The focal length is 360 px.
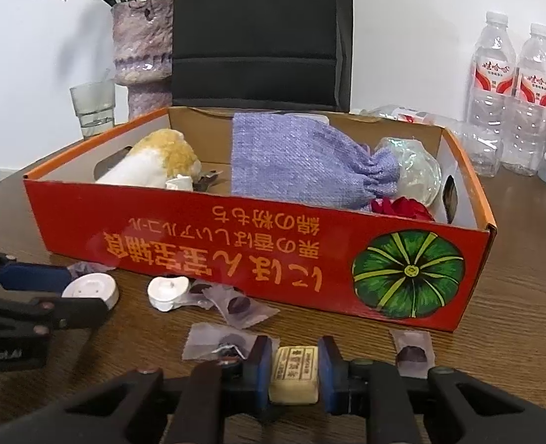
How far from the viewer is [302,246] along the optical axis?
0.195 meters

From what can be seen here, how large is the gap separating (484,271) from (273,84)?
0.361 meters

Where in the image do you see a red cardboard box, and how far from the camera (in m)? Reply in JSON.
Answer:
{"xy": [243, 248], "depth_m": 0.209}

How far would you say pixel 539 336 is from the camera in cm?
18.4

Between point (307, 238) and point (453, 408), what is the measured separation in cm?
13.3

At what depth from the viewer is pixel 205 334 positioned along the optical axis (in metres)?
0.199

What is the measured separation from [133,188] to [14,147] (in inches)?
43.95

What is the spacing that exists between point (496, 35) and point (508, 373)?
1.494 feet

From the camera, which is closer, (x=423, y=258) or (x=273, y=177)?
(x=423, y=258)

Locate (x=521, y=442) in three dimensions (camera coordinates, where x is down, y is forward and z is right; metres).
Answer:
(0.039, 0.046, 0.045)

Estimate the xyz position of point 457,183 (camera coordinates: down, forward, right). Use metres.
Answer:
(-0.033, 0.261, 0.142)

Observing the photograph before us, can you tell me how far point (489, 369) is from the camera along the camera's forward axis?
0.168m

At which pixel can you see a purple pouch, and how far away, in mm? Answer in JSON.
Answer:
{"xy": [293, 162], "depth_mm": 253}

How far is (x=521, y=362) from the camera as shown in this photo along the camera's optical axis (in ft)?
0.553

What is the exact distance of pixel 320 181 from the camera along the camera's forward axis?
0.255 meters

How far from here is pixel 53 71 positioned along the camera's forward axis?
77.9 cm

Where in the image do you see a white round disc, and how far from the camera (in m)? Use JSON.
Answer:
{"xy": [93, 289], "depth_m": 0.223}

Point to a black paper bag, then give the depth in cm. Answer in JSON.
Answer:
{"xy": [259, 19], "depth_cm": 44.6}

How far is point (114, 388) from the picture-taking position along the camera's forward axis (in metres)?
0.076

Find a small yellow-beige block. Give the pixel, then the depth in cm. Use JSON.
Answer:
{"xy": [295, 373], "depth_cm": 11.7}

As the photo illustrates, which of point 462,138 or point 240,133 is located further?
point 462,138

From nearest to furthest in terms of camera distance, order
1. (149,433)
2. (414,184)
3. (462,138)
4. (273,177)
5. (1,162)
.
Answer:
1. (149,433)
2. (273,177)
3. (414,184)
4. (462,138)
5. (1,162)
